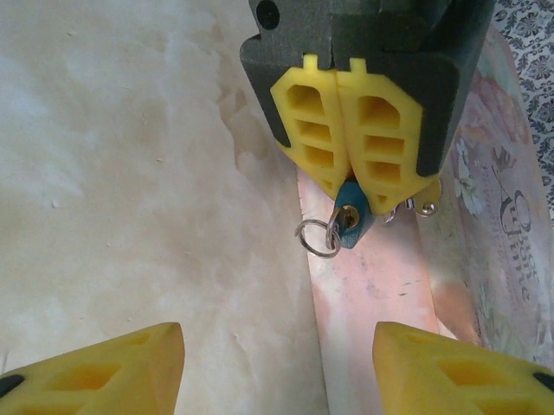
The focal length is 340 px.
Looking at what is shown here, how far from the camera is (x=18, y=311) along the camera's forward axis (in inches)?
4.19

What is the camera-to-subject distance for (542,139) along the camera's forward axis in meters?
0.46

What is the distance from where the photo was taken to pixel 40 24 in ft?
0.41

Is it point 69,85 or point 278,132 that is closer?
point 278,132

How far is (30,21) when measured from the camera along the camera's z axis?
0.12m

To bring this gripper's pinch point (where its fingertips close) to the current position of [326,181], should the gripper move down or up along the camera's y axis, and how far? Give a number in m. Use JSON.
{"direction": "up", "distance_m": 0.046}

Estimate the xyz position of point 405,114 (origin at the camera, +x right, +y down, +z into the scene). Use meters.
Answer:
(0.029, -0.022, 0.076)

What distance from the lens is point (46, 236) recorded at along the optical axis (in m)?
0.12

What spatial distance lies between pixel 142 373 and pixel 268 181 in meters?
0.13

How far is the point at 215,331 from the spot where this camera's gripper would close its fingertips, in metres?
0.07

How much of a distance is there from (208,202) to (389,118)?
0.10 meters

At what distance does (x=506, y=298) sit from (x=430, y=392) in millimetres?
124

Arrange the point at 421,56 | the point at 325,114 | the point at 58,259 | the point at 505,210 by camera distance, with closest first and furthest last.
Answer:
the point at 421,56, the point at 325,114, the point at 58,259, the point at 505,210

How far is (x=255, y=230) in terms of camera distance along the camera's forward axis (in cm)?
17.5

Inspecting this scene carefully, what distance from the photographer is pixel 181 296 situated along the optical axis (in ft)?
0.47

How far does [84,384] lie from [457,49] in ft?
0.34

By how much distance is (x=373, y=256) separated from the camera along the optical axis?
0.17 metres

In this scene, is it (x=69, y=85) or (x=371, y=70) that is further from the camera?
(x=69, y=85)

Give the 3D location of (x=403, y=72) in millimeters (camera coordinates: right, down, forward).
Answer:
(25, -28, 67)

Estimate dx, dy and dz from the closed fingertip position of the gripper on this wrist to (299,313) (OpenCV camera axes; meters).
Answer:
(0.012, 0.020, 0.091)

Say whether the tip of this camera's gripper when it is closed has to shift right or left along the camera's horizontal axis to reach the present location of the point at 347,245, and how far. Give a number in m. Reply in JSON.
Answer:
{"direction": "right", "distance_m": 0.024}

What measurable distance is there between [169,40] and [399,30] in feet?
0.44

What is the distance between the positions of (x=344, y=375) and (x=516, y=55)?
509 mm

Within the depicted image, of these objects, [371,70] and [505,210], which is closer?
[371,70]

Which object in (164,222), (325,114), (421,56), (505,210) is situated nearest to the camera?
(421,56)

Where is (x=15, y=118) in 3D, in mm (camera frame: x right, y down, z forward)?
(-90, -32, 115)

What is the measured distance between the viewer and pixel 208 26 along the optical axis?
17.8 centimetres
